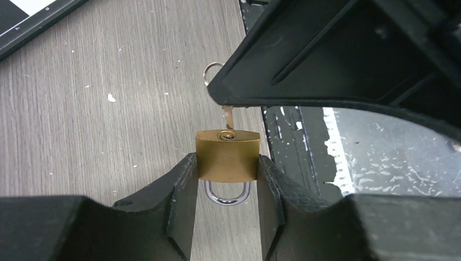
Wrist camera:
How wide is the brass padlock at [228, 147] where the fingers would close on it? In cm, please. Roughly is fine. Probably around 4 cm.
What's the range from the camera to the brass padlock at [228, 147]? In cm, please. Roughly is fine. The brass padlock at [228, 147] sits about 13 cm away.
